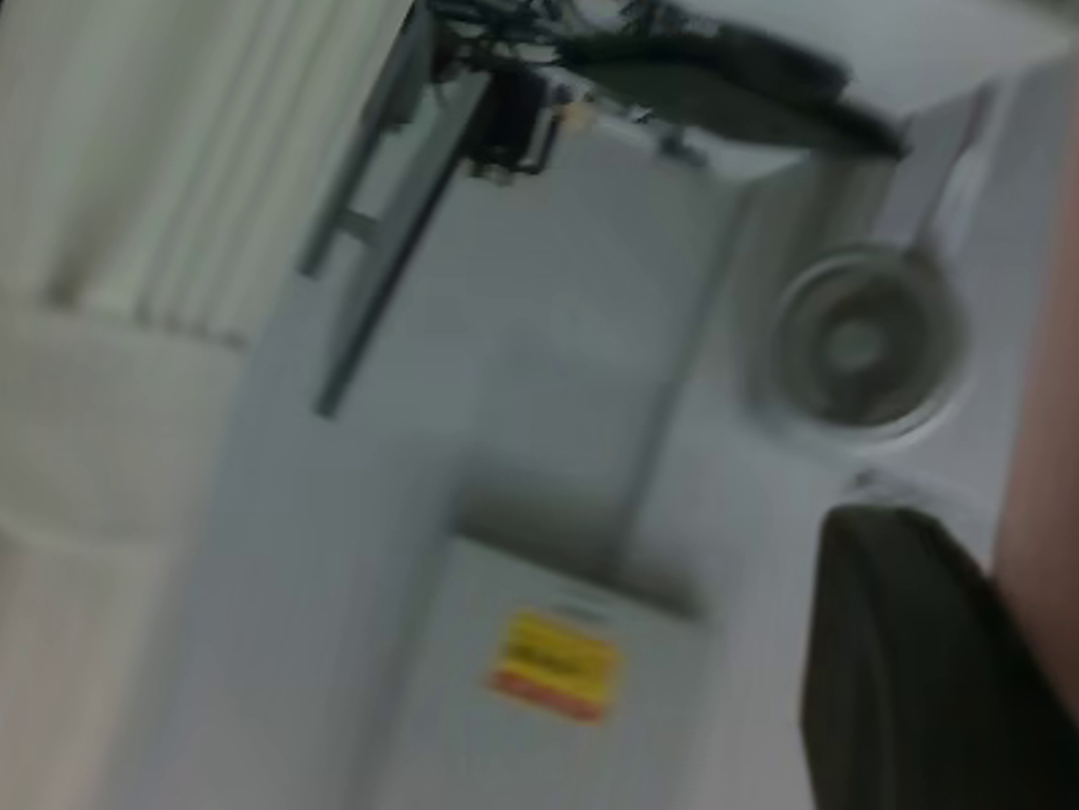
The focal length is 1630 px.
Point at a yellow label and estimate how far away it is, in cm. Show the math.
Location: (555, 666)
Opposite edges: (502, 647), (615, 681)
Apparent size = sqrt((615 - 502)^2 + (681 - 647)^2) = 118 px
Physical size: about 18.9 cm
Distance from the camera = focal length * physical size / apparent size = 1630 * 18.9 / 118 = 261.1 cm
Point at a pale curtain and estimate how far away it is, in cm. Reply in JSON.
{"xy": [246, 60], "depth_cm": 79.5}
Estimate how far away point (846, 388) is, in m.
2.066
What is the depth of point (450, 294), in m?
2.652
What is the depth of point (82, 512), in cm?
77.2
